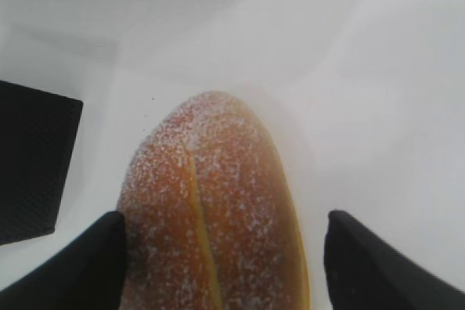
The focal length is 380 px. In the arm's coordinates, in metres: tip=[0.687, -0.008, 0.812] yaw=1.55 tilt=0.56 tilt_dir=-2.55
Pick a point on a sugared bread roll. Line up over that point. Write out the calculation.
Sugared bread roll: pixel (211, 236)
Going straight down, the gripper lands at: (226, 238)
Error right in the image ≈ 0.002 m
Error up in the image ≈ 0.003 m
Image right, in the arm's axes = (cos(yaw), sin(yaw)) = (cos(1.55), sin(1.55)) = (0.021, 1.000)
Image up, in the arm's axes = (-sin(yaw), cos(yaw)) = (-1.000, 0.021)
Move = error right × image right + error up × image up = 0.002 × (0.021, 1.000) + 0.003 × (-1.000, 0.021) = (-0.003, 0.002) m
New position = tip + move = (0.687, -0.008) + (-0.003, 0.002) = (0.684, -0.006) m
Distance to move = √((-0.003)² + 0.002²) = 0.004 m
Lined up to begin with (within 0.02 m)? 0.004 < 0.02, so yes
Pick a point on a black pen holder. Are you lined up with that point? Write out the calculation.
Black pen holder: pixel (7, 159)
Going straight down, the gripper lands at: (226, 238)
Error right in the image ≈ -0.106 m
Error up in the image ≈ 0.025 m
Image right, in the arm's axes = (cos(yaw), sin(yaw)) = (cos(1.55), sin(1.55)) = (0.021, 1.000)
Image up, in the arm's axes = (-sin(yaw), cos(yaw)) = (-1.000, 0.021)
Move = error right × image right + error up × image up = -0.106 × (0.021, 1.000) + 0.025 × (-1.000, 0.021) = (-0.027, -0.105) m
New position = tip + move = (0.687, -0.008) + (-0.027, -0.105) = (0.660, -0.113) m
Distance to move = √((-0.027)² + (-0.105)²) = 0.108 m
Lined up (within 0.02 m)? 0.108 ≥ 0.02, so no
